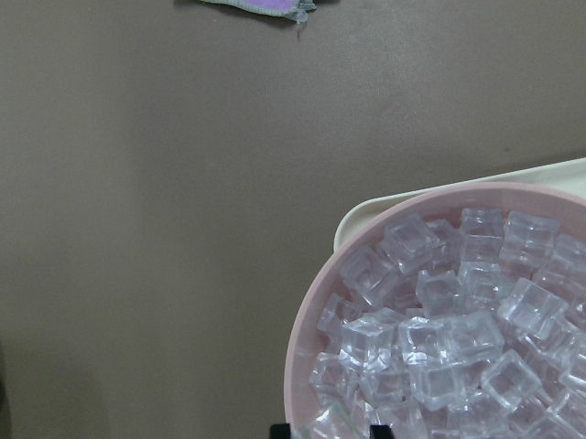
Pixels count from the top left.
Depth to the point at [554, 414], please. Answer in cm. Looks like 22.3 cm.
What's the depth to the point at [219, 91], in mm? That's 335 mm.
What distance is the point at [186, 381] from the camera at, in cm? Roughly 31.6 cm from the viewpoint.
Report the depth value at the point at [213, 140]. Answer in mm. About 331 mm.
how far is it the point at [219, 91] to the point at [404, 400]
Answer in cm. Somewhere around 25.5 cm.
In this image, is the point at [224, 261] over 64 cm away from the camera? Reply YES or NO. NO
